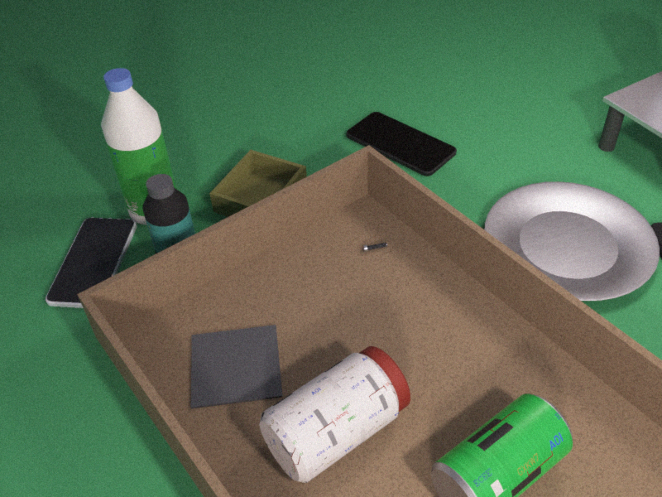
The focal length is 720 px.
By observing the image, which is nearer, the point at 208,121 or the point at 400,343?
the point at 400,343

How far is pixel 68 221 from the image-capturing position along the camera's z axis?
3.144 ft

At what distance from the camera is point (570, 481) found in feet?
2.217

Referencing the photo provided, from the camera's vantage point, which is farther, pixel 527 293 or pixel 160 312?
pixel 160 312

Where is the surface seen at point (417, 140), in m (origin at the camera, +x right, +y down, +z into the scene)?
(0.124, -0.155, 1.041)

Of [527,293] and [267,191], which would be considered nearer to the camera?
[527,293]

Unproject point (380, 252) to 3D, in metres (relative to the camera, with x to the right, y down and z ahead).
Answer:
(0.061, 0.005, 0.894)

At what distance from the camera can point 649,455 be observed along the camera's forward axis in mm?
692

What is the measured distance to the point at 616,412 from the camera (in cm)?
72.5

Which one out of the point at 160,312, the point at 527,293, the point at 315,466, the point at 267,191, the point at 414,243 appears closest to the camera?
the point at 315,466

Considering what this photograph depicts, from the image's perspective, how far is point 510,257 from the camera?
782 mm

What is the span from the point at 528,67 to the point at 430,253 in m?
0.465

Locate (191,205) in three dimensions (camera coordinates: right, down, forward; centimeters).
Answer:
(-18.8, -5.8, 97.3)

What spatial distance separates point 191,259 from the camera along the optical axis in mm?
831

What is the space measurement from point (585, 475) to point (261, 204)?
0.453 meters

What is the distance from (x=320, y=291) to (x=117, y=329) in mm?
236

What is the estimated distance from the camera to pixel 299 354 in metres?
0.789

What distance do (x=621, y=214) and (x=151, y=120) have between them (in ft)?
1.942

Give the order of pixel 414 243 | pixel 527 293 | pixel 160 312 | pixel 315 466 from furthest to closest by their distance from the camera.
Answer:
pixel 414 243 > pixel 160 312 > pixel 527 293 > pixel 315 466

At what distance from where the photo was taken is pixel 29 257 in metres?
0.914

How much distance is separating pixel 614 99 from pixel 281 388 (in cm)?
59.2

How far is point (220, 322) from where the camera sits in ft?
2.705

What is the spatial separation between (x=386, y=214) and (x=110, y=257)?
35.2 centimetres
